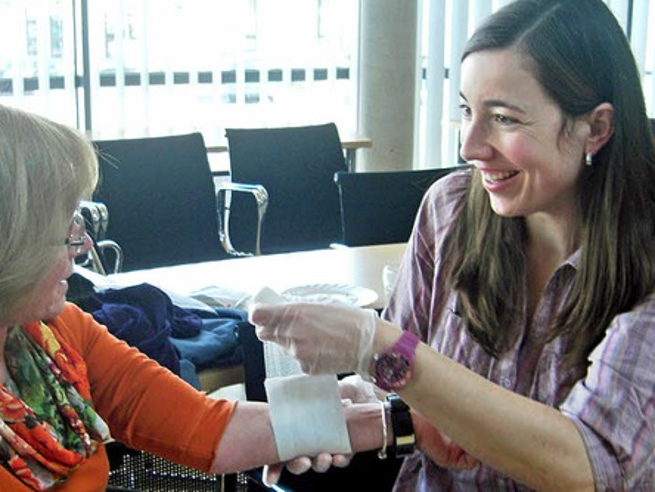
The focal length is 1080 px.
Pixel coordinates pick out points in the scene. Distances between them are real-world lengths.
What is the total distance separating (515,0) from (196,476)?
58.4 inches

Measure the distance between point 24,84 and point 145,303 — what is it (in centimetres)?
348

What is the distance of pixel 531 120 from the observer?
1.67 metres

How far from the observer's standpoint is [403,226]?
3.51 meters

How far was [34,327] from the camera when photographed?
1.53 metres

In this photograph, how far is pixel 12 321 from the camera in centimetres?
141

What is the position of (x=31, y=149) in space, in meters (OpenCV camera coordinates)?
(-0.38, -0.12, 1.35)

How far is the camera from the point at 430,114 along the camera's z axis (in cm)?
641

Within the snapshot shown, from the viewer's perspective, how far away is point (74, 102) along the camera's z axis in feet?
18.2

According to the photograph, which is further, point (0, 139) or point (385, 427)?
point (385, 427)

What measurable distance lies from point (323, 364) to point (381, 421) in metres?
0.23

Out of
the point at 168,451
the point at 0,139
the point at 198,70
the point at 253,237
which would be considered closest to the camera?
the point at 0,139

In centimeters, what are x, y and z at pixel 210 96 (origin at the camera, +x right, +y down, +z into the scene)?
(-64, -81, 586)

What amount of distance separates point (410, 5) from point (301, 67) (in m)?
0.70

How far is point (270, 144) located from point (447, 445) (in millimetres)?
2931

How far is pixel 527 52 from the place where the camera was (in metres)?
1.66

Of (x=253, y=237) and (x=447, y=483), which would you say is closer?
(x=447, y=483)

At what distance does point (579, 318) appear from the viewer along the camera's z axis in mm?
1706

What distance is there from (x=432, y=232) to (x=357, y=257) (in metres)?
1.21

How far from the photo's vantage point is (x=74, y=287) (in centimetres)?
217

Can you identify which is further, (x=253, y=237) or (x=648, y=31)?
(x=648, y=31)

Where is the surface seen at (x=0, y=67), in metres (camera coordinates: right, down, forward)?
(-1.61, -0.88, 5.24)

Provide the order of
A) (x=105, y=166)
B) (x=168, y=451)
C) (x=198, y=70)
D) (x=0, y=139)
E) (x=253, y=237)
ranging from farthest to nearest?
(x=198, y=70)
(x=253, y=237)
(x=105, y=166)
(x=168, y=451)
(x=0, y=139)
